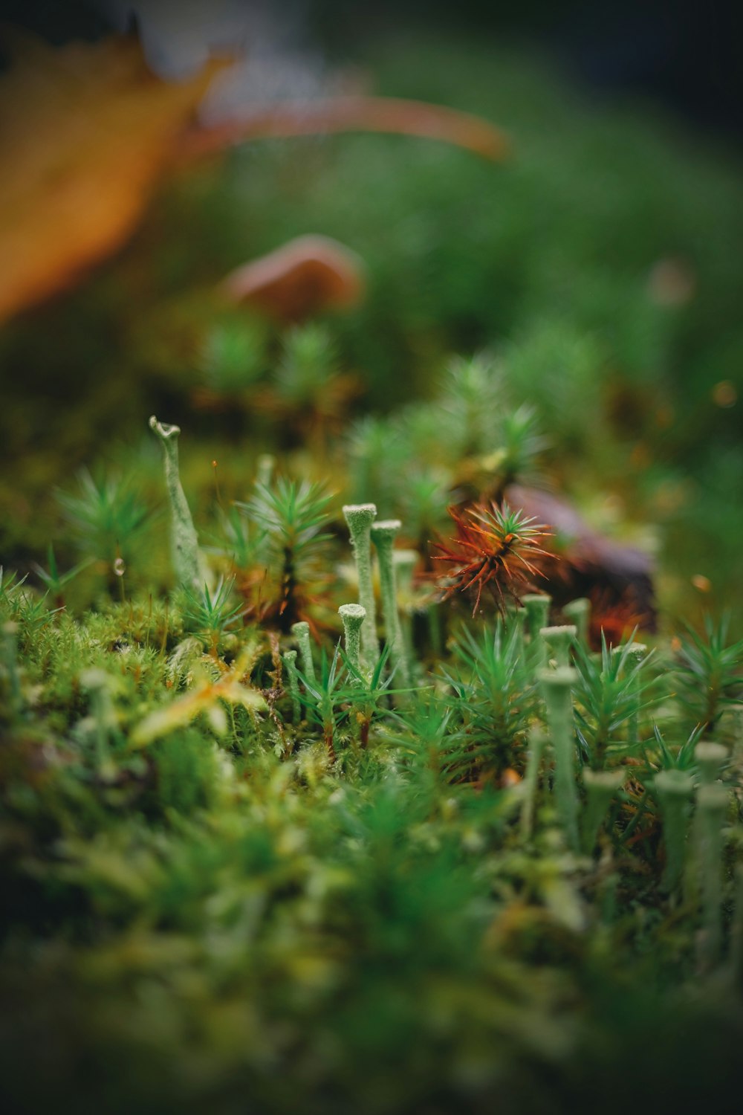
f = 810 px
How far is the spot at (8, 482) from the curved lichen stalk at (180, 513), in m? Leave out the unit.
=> 0.039
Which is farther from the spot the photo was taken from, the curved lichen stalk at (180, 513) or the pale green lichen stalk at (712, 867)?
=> curved lichen stalk
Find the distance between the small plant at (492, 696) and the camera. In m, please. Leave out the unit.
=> 0.083
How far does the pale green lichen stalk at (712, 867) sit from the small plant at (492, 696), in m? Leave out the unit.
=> 0.025
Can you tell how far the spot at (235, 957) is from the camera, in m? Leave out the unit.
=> 0.061
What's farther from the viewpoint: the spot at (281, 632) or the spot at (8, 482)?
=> spot at (8, 482)
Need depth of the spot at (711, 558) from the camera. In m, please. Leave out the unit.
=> 0.136
